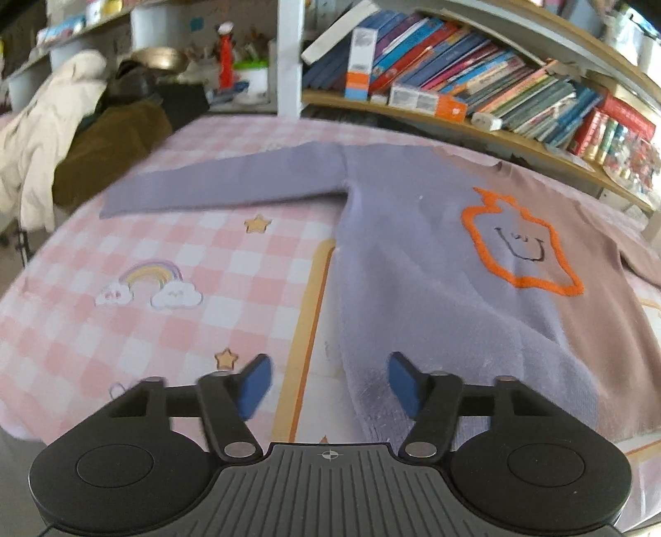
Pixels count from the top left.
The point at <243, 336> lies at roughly 7.8 inches from the camera.
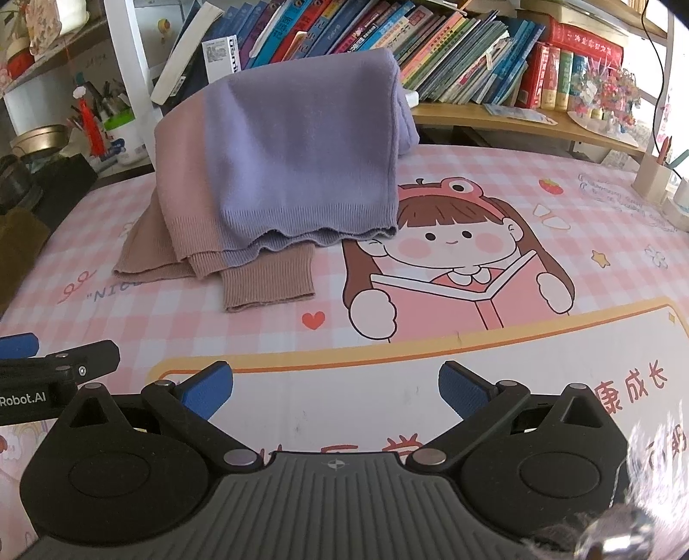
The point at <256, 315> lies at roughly 9.2 inches from the camera.
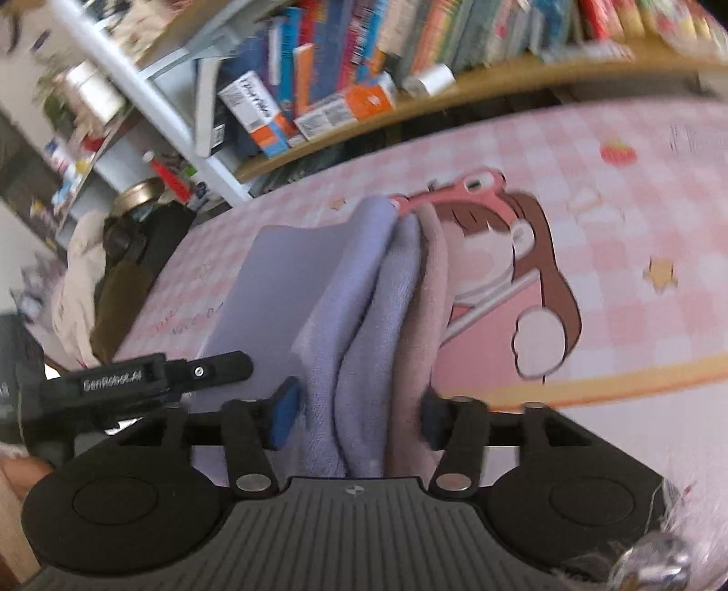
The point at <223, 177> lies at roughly 20.6 inches from the camera.
